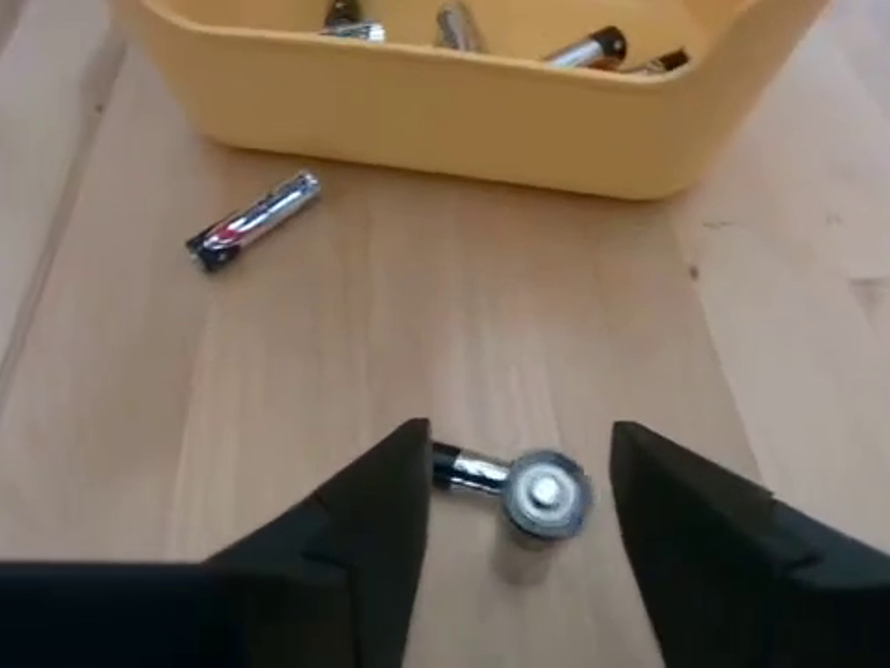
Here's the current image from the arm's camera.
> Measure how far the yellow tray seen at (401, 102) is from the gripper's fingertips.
I'd put it at 10.3 cm.
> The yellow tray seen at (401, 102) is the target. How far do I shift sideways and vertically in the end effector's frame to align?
Move the gripper 3.0 cm to the left and 5.8 cm up.
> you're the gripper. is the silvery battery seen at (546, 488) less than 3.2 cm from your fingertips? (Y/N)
Y
